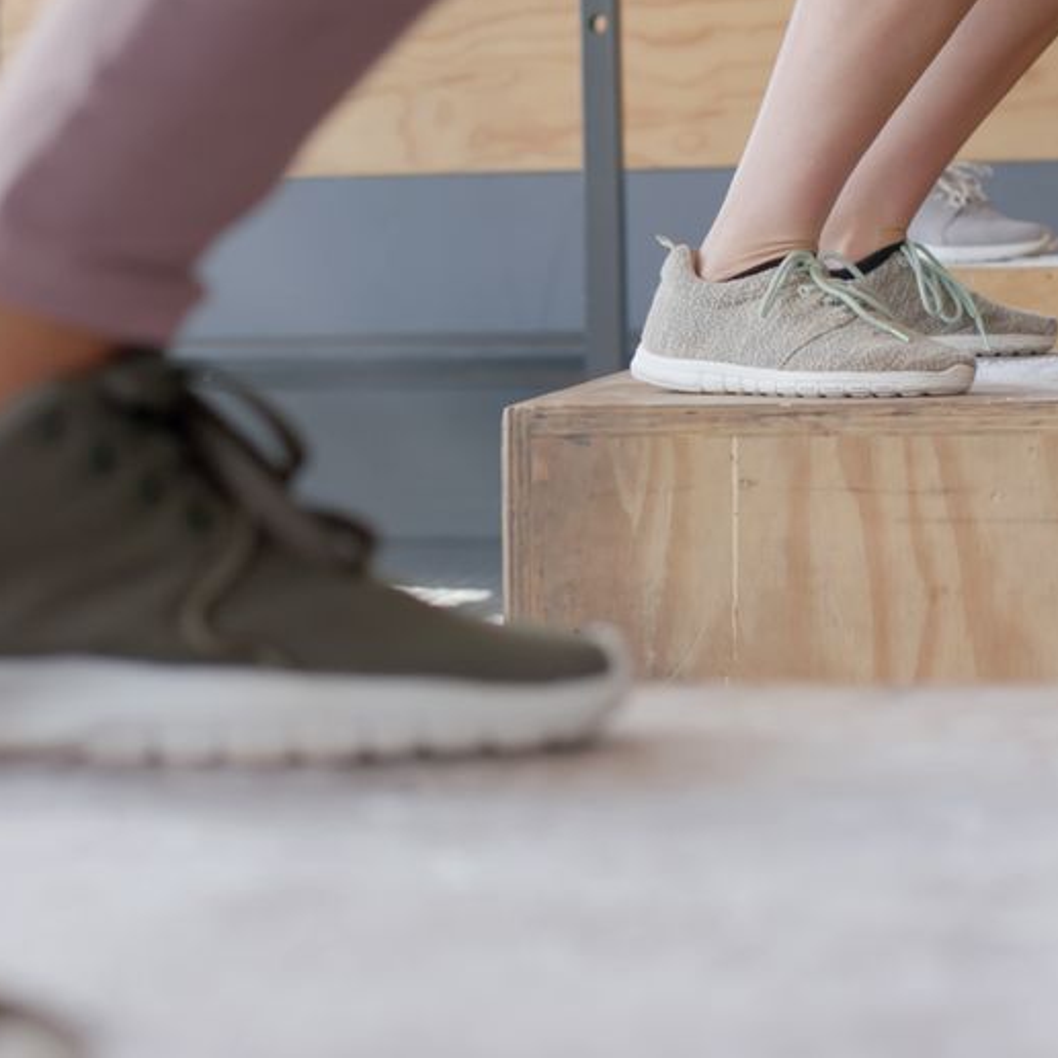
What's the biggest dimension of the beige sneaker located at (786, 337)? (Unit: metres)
About 0.26 m
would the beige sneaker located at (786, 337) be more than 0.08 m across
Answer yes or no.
Yes
